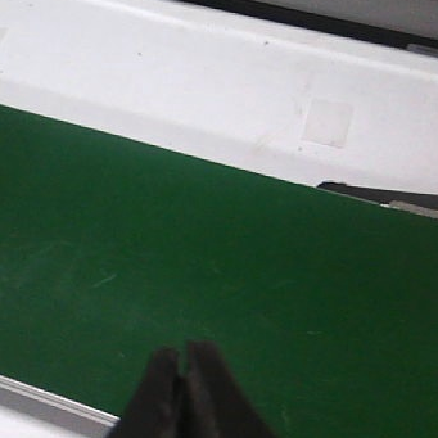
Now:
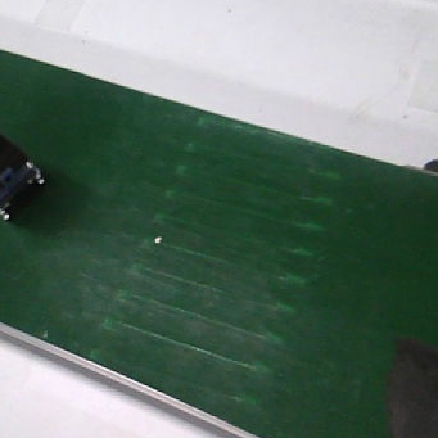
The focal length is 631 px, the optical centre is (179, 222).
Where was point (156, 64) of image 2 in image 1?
[69, 101]
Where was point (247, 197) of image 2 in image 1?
[154, 213]
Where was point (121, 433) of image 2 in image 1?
out of view
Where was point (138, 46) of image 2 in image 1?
[51, 85]
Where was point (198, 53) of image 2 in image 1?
[110, 91]
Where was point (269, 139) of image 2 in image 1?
[174, 161]
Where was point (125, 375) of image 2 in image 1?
[34, 387]
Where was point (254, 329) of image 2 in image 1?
[162, 336]
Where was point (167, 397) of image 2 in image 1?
[77, 407]
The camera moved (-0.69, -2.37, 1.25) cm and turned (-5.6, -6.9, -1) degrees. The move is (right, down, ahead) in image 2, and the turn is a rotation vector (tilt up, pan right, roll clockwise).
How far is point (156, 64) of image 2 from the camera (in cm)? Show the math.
In image 1: (69, 101)
Lens distortion: small
Corrected for the turn = (69, 101) rotated by (5.6, 6.9, 1) degrees = (147, 36)
Disparity in y = 36 - 64 = -28 px
Pixels from centre = 36 - 222 = -186 px
Depth = (focal length * move down - pixels from centre * move ahead) / disparity = (631 * (-2.37) - (-186) * 1.25) / (-28) = (-1495.47 - (-232.5)) / (-28) = -1262.97 / (-28) = 45.1 cm
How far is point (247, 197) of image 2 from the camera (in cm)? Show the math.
In image 1: (154, 213)
Lens distortion: small
Corrected for the turn = (154, 213) rotated by (5.6, 6.9, 1) degrees = (231, 151)
Disparity in y = 151 - 197 = -46 px
Pixels from centre = 151 - 222 = -71 px
Depth = (focal length * move down - pixels from centre * move ahead) / disparity = (631 * (-2.37) - (-71) * 1.25) / (-46) = (-1495.47 - (-88.75)) / (-46) = -1406.72 / (-46) = 30.6 cm
